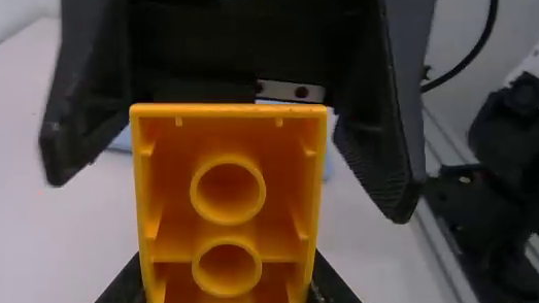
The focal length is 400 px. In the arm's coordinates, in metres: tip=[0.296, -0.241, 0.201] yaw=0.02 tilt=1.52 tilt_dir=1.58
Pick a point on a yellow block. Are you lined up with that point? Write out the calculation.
Yellow block: pixel (230, 174)
Spot straight below the gripper: (230, 270)
Offset right in the image ≈ -0.003 m
Offset up in the image ≈ -0.001 m
Image right, in the arm's axes = (cos(yaw), sin(yaw)) = (cos(0.02), sin(0.02)) = (1.000, 0.020)
Image up, in the arm's axes = (-sin(yaw), cos(yaw)) = (-0.020, 1.000)
Move = offset right × image right + offset up × image up = -0.003 × (1.000, 0.020) + (-0.001) × (-0.020, 1.000) = (-0.003, -0.001) m
Target = tip + move = (0.296, -0.241) + (-0.003, -0.001) = (0.293, -0.242) m
Length of the move = √((-0.003)² + (-0.001)²) = 0.003 m
Lined up (within 0.02 m)? 0.003 < 0.02, so yes
